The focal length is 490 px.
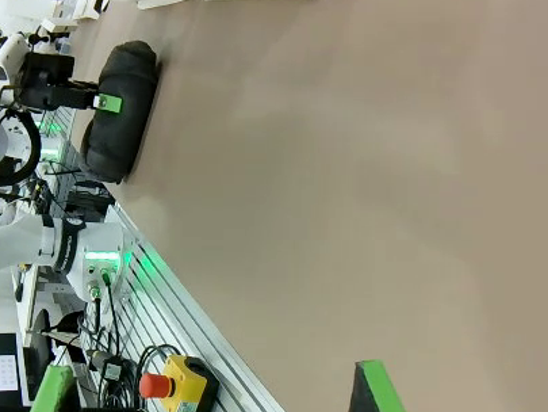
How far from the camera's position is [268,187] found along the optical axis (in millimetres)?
420

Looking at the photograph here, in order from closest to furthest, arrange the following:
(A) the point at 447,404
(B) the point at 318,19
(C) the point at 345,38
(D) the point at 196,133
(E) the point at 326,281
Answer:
(A) the point at 447,404, (E) the point at 326,281, (C) the point at 345,38, (B) the point at 318,19, (D) the point at 196,133

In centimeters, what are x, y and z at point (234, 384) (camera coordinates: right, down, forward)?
(-5.2, 24.6, 64.7)

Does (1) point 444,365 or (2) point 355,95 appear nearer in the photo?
(1) point 444,365

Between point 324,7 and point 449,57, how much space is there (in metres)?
0.15

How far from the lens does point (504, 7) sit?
0.845ft

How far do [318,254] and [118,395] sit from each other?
0.78 m

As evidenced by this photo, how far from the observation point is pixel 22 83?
2.179 feet

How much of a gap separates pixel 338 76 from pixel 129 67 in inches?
15.97

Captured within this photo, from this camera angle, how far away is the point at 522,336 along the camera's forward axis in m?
0.22

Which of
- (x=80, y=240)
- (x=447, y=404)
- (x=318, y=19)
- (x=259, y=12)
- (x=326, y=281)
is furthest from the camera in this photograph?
(x=80, y=240)

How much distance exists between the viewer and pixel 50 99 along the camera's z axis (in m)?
0.68

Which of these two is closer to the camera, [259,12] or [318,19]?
[318,19]

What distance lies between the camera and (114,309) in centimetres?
106.6

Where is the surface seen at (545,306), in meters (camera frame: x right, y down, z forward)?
(0.135, 0.046, 0.213)

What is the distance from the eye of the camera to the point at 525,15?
245mm

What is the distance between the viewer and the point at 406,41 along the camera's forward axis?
0.32 m

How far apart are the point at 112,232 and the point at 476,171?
959mm

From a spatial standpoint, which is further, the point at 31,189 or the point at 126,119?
the point at 31,189

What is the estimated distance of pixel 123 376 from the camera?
3.062ft

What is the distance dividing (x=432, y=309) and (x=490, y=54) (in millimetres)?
153

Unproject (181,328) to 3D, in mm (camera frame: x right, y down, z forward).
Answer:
(-153, 205, 798)

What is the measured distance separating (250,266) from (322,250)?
0.296 feet
